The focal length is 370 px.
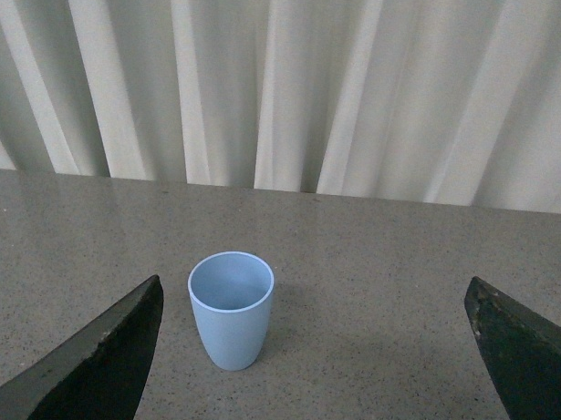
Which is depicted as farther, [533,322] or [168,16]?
[168,16]

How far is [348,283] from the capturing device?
0.48 m

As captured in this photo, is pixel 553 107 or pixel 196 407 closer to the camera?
pixel 196 407

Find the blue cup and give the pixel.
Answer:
(230, 308)

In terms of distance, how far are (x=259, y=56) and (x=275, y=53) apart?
1.85 inches

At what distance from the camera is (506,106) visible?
0.55 metres

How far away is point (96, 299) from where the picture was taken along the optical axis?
44.5 centimetres

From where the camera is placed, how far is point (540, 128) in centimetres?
57.1

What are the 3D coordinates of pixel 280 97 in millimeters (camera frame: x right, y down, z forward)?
(0, -177, 570)

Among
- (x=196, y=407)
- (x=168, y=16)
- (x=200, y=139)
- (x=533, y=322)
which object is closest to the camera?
(x=533, y=322)

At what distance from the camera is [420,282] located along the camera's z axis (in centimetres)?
48.5

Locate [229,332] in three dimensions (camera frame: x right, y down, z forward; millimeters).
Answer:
(-45, 108, 319)

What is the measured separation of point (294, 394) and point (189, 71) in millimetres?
481

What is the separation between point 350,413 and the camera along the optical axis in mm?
330

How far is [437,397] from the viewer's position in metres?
0.34

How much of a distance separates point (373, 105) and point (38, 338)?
0.55m

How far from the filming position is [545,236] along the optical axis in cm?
58.4

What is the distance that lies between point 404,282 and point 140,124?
517 mm
